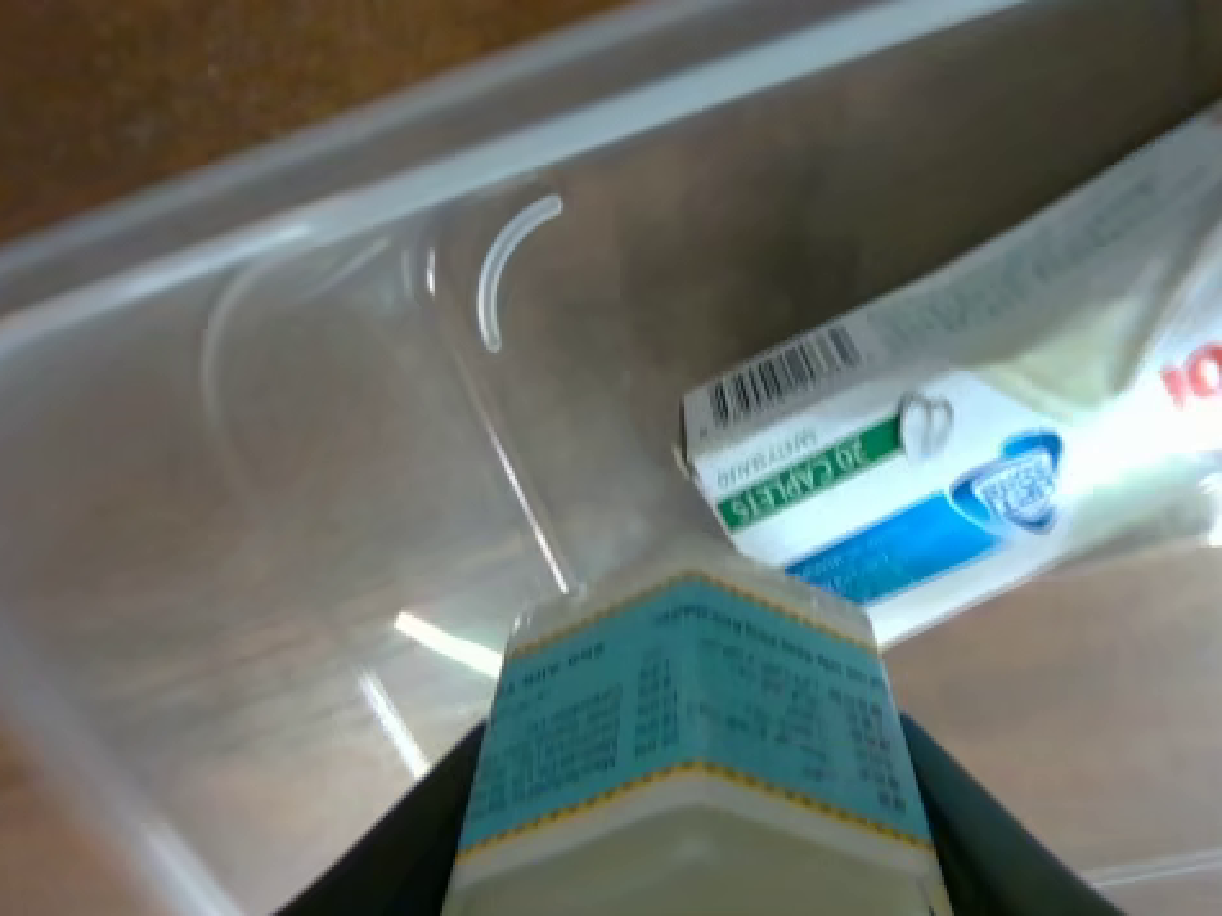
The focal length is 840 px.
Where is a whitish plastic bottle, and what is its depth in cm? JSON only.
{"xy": [693, 798], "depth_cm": 6.3}
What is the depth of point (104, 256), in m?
0.159
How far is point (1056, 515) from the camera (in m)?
0.128
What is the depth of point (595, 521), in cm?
18.0
